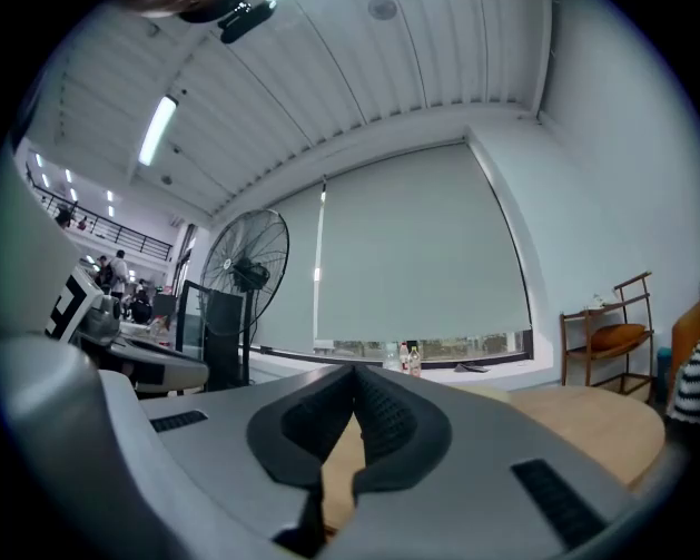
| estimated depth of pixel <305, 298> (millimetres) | 1801 |
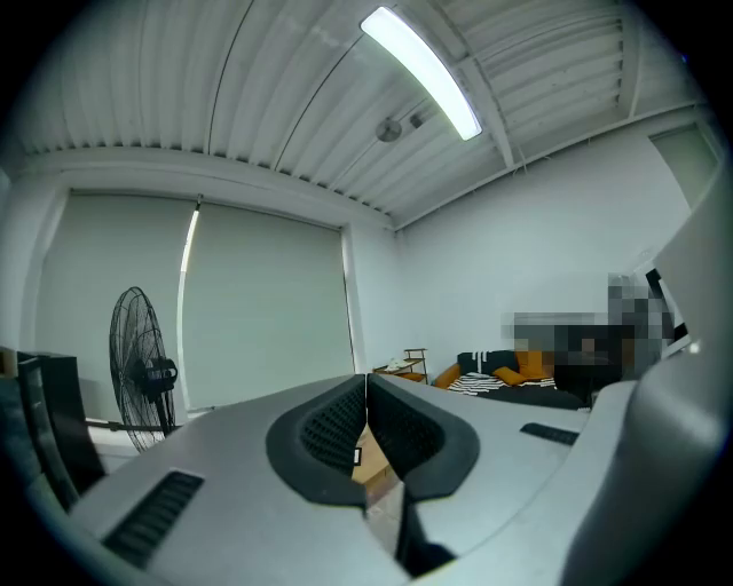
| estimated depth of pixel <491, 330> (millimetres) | 2022 |
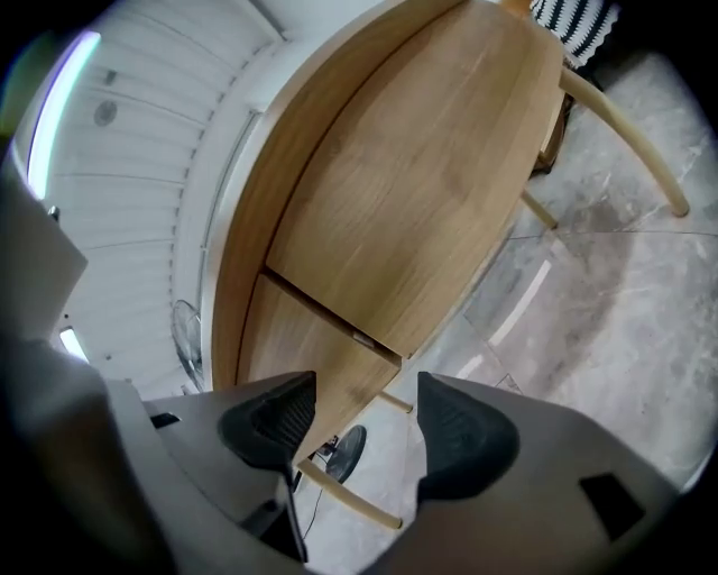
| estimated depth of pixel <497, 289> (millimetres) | 645 |
